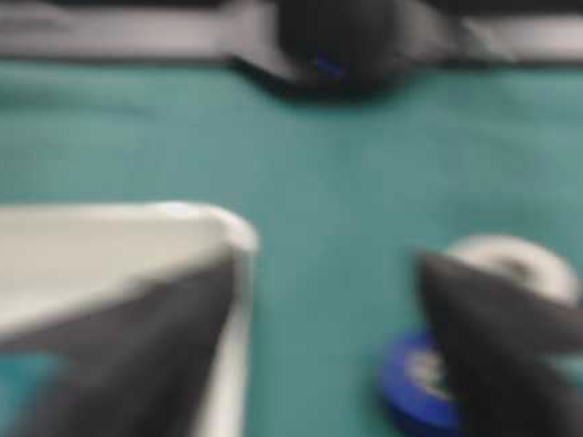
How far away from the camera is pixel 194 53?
801 mm

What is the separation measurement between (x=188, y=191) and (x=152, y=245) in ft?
0.30

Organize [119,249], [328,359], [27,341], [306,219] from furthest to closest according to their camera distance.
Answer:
[306,219], [119,249], [328,359], [27,341]

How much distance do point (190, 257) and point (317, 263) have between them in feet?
0.27

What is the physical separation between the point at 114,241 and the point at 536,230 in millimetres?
287

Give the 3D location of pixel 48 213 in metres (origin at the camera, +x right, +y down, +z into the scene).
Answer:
(-0.153, -0.003, 0.547)

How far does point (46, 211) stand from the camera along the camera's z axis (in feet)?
1.80

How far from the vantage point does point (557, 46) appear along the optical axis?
2.706 feet

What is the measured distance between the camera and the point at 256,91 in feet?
2.48

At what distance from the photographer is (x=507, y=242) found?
0.58 m

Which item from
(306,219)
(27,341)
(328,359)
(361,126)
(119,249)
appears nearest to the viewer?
(27,341)

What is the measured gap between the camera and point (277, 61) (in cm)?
75.1

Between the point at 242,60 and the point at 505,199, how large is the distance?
27.2cm

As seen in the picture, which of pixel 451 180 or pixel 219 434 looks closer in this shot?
pixel 219 434

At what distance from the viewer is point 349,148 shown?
68.1 cm

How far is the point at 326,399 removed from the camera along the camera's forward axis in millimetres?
478

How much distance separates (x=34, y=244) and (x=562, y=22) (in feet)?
1.91

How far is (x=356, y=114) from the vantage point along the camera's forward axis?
0.72 metres

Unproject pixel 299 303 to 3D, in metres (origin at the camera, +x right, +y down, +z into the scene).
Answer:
(0.005, 0.054, 0.540)

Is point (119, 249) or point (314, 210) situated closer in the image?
point (119, 249)

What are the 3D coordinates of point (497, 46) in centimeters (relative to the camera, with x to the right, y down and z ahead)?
(18.9, -15.8, 78.5)

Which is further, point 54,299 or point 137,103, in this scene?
point 137,103

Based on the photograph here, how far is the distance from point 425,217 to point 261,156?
142mm
